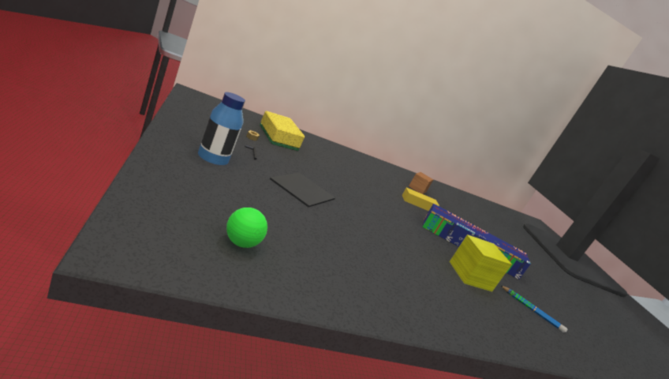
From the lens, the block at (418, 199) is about 82.0 cm away.
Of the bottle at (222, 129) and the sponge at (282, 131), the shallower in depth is the bottle.
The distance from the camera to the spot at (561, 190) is 107.4 cm.
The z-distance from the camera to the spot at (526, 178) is 123.9 cm.
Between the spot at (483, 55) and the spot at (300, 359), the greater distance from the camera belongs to the spot at (300, 359).
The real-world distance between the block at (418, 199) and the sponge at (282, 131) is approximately 29.7 cm.
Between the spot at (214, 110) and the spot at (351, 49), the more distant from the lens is the spot at (351, 49).
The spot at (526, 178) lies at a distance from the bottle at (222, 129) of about 98.6 cm.
